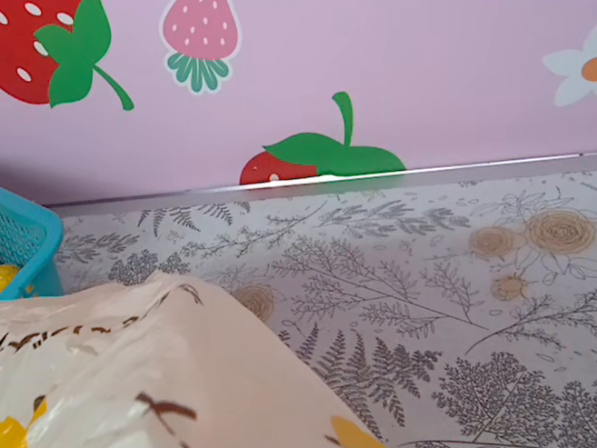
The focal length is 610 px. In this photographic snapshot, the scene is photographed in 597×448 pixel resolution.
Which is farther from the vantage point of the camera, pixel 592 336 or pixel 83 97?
pixel 83 97

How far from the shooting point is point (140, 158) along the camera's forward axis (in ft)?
1.96

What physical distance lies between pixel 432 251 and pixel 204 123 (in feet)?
0.73

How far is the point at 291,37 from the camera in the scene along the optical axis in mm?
497

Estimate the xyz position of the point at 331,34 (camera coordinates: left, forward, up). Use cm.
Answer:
(-2.0, 49.2, 13.7)

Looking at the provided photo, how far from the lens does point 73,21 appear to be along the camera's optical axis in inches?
19.91

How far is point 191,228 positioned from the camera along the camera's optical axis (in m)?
0.55

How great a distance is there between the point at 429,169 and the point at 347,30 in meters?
0.14

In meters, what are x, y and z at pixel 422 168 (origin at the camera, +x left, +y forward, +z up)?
(-0.098, 0.568, 0.045)

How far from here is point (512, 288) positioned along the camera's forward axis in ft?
1.46

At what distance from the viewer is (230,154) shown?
58.2cm

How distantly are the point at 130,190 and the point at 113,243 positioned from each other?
0.260 feet

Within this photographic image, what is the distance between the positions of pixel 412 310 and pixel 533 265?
8.1 centimetres

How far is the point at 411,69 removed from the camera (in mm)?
506

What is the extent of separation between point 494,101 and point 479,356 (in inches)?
7.70

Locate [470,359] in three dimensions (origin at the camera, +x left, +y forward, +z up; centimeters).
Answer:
(-9.9, 41.7, -7.8)

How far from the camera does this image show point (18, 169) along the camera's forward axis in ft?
2.06

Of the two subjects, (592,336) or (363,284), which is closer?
(592,336)

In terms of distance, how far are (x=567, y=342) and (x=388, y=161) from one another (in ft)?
0.68

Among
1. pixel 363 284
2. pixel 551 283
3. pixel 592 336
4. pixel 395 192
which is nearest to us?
pixel 592 336

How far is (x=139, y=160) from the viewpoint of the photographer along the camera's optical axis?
60.0 centimetres

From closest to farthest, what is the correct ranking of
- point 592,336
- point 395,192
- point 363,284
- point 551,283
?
point 592,336
point 551,283
point 363,284
point 395,192
